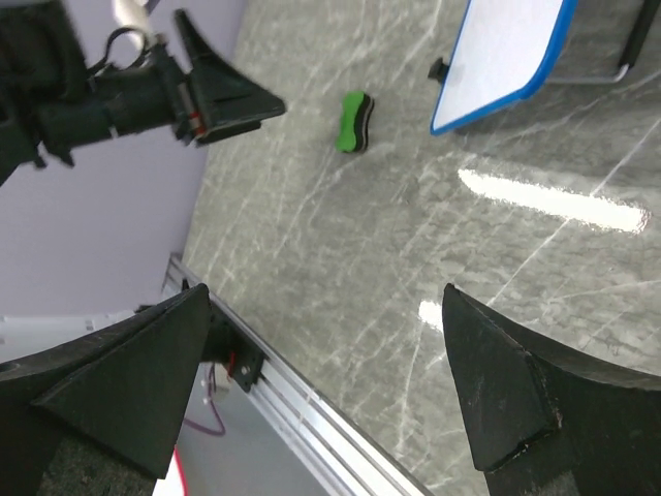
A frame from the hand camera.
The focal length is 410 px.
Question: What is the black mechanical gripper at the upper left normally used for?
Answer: It is used for grasping and moving objects.

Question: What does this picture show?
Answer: A robot's-eye view of a grey marble-patterned surface holding a small green and black object and a blue-edged white board, with dark gripper fingers in the foreground and a black robotic arm at the upper left.

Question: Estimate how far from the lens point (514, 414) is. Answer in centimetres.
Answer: 8.6

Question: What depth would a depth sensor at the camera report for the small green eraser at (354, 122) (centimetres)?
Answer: 48.4

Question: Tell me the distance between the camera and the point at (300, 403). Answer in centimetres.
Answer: 52.6

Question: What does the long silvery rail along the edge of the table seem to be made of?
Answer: Metal, probably aluminium

